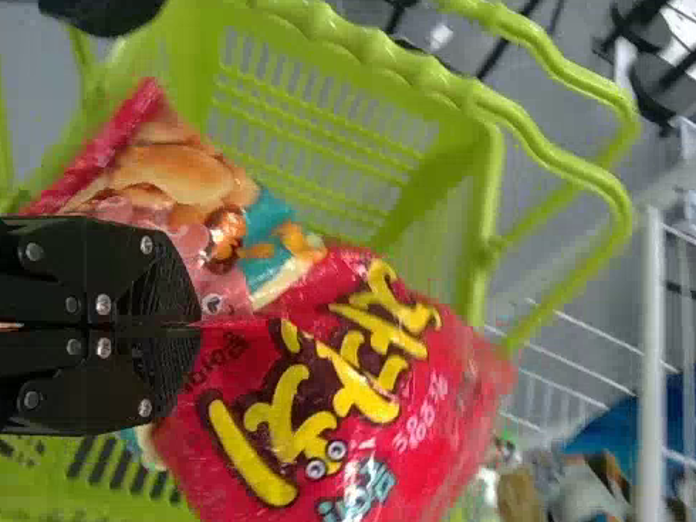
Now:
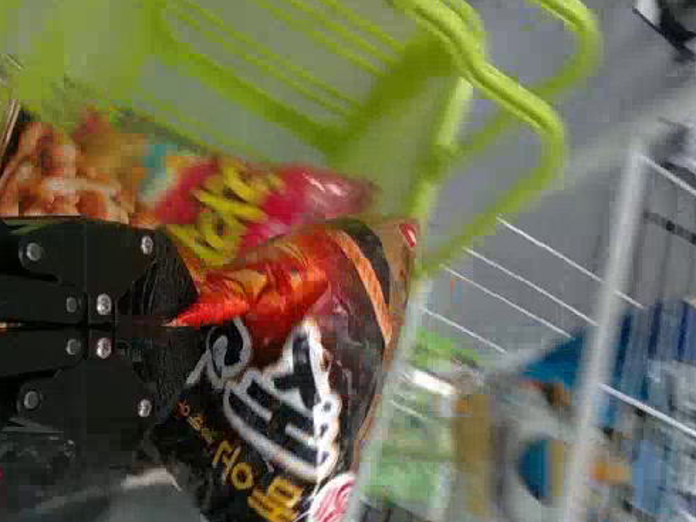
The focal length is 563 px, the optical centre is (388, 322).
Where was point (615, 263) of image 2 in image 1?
[654, 325]
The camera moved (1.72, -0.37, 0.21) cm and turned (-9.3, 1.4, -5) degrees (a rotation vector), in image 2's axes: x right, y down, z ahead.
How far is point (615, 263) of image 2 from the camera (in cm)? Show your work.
Same point in image 1: (654, 325)
Lens distortion: small
Without the rotation = (654, 325) rotated by (9.3, -1.4, 5) degrees = (642, 256)
Shift in x = 642 - 615 = 27 px
Pixels from centre = 642 - 388 = 254 px
Depth = (focal length * move right - pixels from centre * move ahead) / shift = (563 * 1.72 - 254 * 0.21) / 27 = (968.36 - 53.34) / 27 = 915.02 / 27 = 33.9 cm
